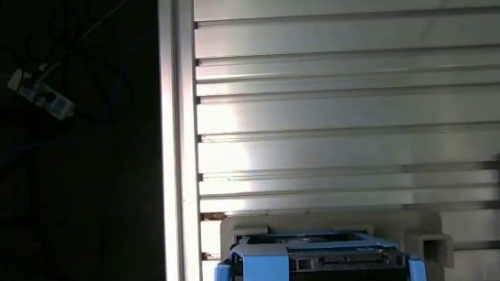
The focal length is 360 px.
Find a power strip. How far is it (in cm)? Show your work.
Position in the image: (37, 92)
Edges: (12, 77), (71, 114)
Size in the image = sqrt((71 - 12)**2 + (114 - 77)**2) = 70 px
True size ~ 23.7 cm
Depth = focal length * true size / size in the image = 360 * 23.7 / 70 = 121.9 cm
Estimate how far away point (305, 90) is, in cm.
36.8
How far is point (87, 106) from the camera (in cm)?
120.0
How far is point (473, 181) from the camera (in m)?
0.359
